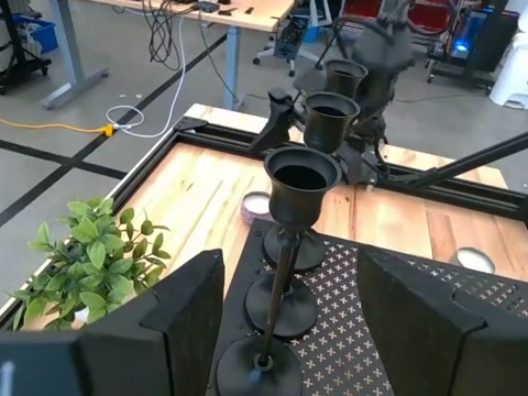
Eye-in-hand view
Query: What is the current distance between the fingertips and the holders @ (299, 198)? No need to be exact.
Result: I'd put it at 4 centimetres.
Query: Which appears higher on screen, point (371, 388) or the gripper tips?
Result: The gripper tips are higher in the 2D image.
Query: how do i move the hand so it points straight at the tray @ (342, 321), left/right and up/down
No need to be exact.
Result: Jog 7 centimetres to the right and 16 centimetres down.
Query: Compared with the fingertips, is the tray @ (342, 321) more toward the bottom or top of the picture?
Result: The tray @ (342, 321) is closer to the bottom edge than the fingertips.
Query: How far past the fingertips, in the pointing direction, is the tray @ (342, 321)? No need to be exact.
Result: Approx. 18 centimetres.
